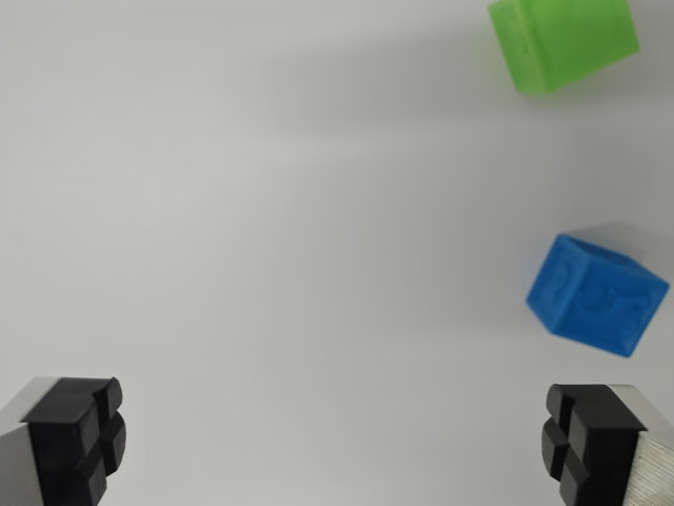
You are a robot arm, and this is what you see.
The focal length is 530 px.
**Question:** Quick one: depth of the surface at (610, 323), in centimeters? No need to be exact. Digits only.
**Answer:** 33

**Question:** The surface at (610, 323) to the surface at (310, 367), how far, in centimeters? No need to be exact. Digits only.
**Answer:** 21

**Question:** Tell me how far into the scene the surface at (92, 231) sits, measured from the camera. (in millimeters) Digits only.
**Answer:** 371

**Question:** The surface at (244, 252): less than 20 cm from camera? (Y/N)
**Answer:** N

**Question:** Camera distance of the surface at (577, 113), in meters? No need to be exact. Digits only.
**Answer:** 0.34

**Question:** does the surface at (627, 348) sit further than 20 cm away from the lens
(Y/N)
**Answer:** Y

